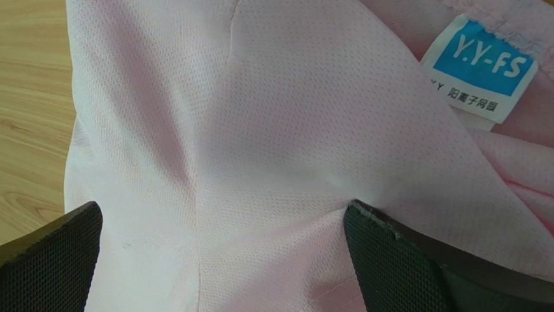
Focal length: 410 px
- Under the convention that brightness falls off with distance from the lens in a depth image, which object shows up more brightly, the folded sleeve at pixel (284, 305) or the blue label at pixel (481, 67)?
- The blue label
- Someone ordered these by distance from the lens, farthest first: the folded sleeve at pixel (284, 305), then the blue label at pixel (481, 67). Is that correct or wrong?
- Correct
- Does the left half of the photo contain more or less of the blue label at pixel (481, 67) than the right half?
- Less
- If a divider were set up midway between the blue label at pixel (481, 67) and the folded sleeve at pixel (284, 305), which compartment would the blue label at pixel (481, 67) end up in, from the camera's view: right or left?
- Right
